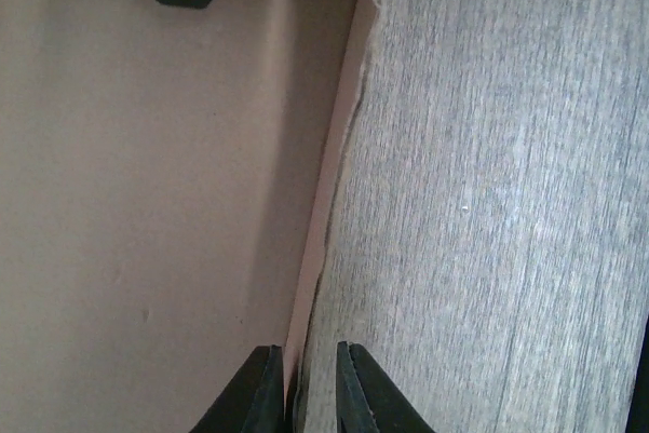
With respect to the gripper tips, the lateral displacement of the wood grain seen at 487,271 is 6.2cm right.
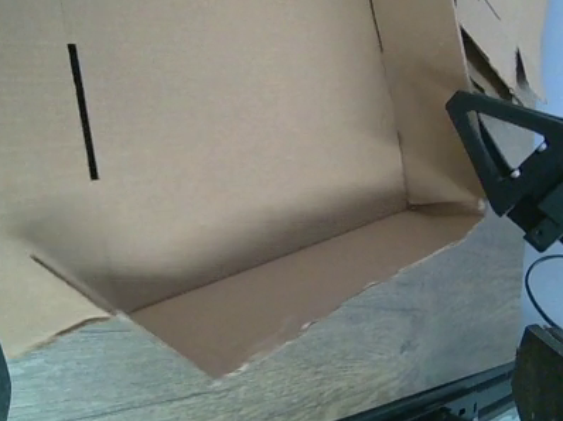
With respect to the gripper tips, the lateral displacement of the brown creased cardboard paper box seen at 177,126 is 4.1cm left.
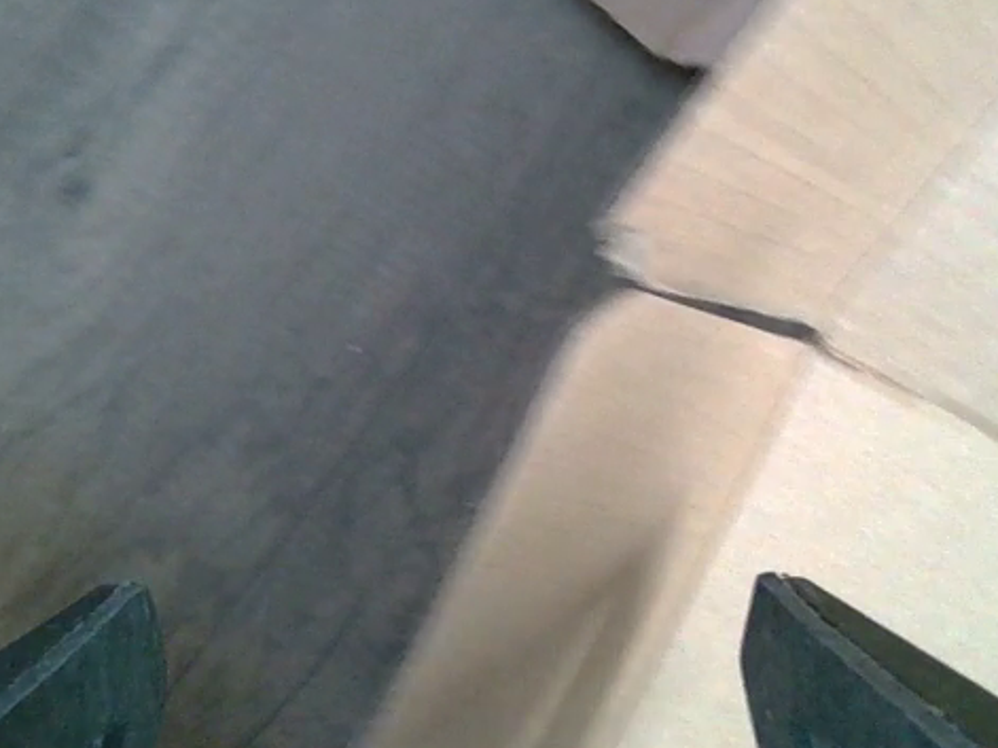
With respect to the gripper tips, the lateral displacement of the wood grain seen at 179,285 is 9.1cm left.
